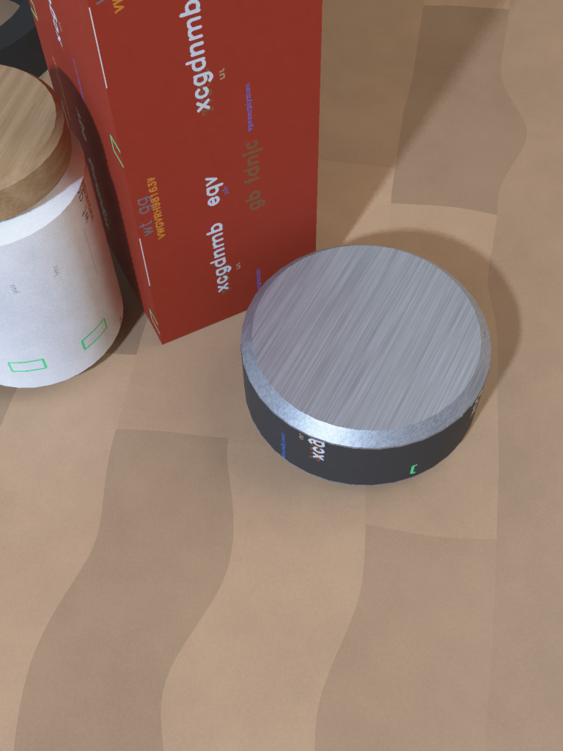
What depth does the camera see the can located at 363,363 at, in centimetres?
29.3 centimeters.

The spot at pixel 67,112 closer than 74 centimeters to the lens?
Yes.

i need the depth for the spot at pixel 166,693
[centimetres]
27.0 centimeters.

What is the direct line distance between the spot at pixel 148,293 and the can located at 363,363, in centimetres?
8.4 centimeters.

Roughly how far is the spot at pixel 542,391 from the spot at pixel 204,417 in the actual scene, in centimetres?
12.4 centimeters.

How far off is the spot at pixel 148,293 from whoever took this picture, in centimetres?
32.0 centimeters.

